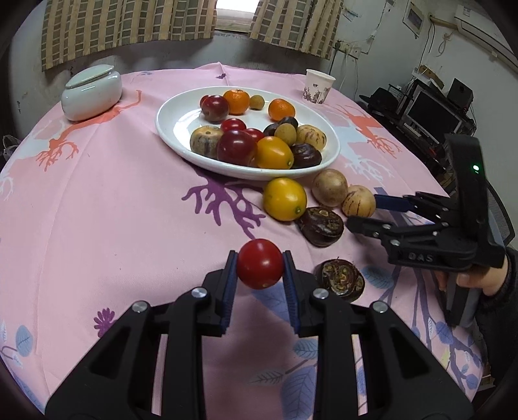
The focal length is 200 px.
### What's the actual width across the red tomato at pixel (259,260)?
~26 mm

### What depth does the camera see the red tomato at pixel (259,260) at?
~105 mm

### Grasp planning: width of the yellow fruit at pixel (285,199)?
~37 mm

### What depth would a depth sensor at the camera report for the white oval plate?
~251 mm

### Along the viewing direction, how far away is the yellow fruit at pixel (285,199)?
~162 mm

